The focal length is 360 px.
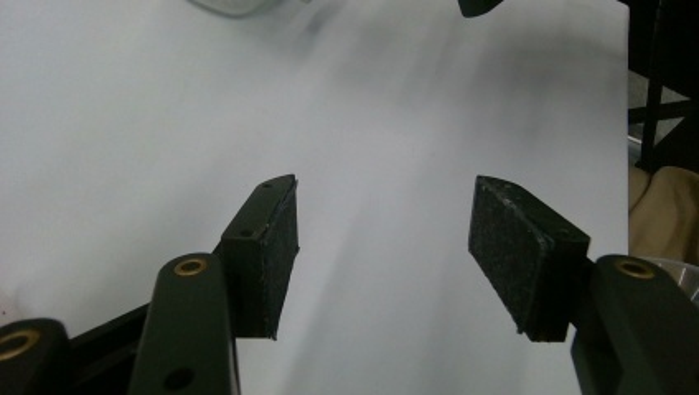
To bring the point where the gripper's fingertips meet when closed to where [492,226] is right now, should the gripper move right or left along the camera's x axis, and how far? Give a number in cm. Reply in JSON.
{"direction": "right", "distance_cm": 2.8}

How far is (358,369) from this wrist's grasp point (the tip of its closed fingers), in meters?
0.100

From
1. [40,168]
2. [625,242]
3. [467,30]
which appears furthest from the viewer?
[467,30]

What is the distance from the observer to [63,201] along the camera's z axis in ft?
0.592

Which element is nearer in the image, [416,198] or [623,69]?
[416,198]

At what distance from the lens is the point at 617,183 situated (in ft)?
0.833

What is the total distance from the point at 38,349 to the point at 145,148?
172 mm

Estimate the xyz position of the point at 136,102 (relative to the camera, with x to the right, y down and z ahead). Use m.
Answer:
(-0.128, -0.057, 0.214)

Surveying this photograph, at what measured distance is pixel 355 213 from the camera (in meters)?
0.206

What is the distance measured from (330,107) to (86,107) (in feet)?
0.472

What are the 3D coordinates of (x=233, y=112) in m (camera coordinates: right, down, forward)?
(-0.072, -0.053, 0.222)

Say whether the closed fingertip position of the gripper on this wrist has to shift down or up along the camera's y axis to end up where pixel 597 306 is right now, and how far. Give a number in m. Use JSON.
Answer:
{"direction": "down", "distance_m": 0.018}

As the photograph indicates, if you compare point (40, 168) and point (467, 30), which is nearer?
point (40, 168)

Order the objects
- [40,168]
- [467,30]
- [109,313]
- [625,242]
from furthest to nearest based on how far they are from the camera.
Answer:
1. [467,30]
2. [625,242]
3. [40,168]
4. [109,313]

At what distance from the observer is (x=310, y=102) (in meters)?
0.236

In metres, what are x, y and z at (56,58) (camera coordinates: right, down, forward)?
(-0.179, -0.086, 0.218)

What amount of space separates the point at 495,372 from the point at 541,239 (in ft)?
0.459

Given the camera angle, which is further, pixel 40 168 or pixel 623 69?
pixel 623 69

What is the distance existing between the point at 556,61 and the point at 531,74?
0.034 m

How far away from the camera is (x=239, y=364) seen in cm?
16.2

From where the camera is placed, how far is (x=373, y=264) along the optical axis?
0.195m

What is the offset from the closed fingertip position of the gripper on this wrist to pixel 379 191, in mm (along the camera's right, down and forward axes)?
(8, -5, 104)

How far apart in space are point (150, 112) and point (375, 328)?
17.9 centimetres

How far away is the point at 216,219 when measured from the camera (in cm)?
19.0

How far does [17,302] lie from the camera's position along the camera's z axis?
158mm

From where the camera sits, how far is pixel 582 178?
0.820ft

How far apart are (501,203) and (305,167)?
0.464 ft
